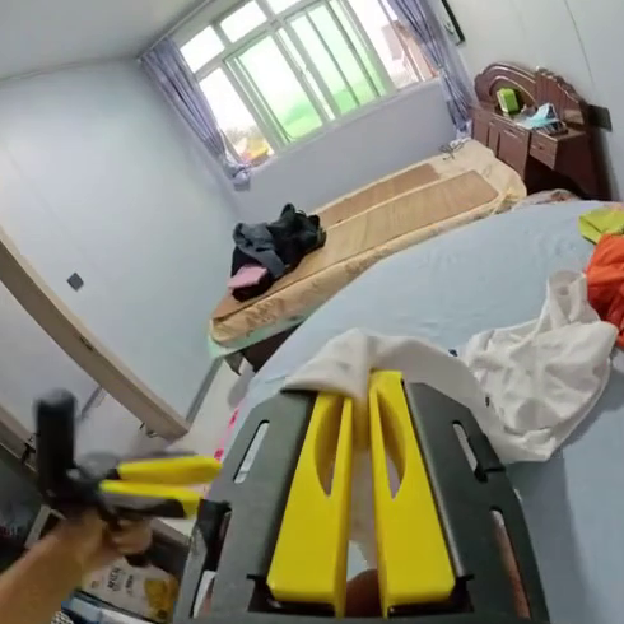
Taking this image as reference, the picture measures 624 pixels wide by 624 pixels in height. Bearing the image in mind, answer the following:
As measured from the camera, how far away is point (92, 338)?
346.7 centimetres

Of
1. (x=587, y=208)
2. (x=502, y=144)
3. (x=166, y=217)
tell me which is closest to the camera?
(x=587, y=208)

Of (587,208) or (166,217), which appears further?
(166,217)

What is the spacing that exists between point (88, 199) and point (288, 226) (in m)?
2.43

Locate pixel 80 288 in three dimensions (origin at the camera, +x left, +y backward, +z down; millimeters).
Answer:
(2501, -3504, -356)

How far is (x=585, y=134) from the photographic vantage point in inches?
63.90

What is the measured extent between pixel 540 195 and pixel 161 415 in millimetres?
4352

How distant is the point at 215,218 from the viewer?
18.852 feet

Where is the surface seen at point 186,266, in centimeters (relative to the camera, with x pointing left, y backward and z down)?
(176.6, -495.7, -67.6)

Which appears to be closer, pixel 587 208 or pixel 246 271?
pixel 587 208

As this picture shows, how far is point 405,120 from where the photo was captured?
4959 millimetres

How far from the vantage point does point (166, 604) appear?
6.882 feet

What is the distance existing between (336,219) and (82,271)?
2954 mm

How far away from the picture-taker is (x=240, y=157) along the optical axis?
5903 mm

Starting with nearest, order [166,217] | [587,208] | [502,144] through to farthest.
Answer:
[587,208], [502,144], [166,217]

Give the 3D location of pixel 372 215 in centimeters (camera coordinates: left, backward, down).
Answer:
(-60.9, -368.7, -102.4)

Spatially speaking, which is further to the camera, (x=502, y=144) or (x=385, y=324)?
(x=502, y=144)

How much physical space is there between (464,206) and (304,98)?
3.82 m

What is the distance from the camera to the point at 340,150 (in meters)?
5.40

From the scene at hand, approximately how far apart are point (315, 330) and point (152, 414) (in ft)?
11.02

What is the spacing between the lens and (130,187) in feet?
14.38

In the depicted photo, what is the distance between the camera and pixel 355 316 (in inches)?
54.88

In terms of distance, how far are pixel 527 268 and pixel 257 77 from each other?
5706 mm
